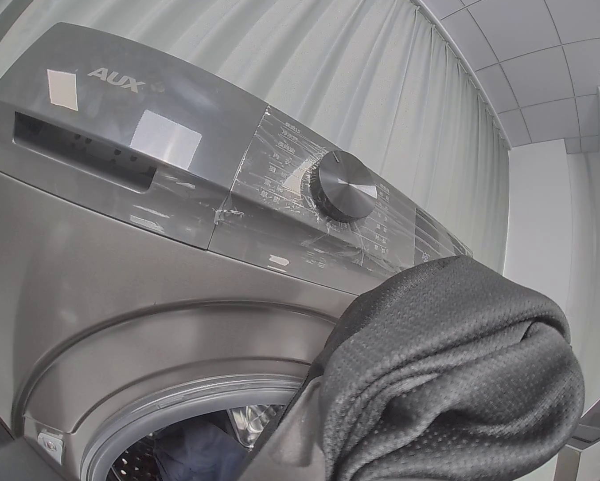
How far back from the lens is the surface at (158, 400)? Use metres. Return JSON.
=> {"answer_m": 0.133}
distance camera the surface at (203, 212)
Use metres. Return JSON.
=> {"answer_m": 0.144}
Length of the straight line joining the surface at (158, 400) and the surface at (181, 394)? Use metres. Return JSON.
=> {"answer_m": 0.018}
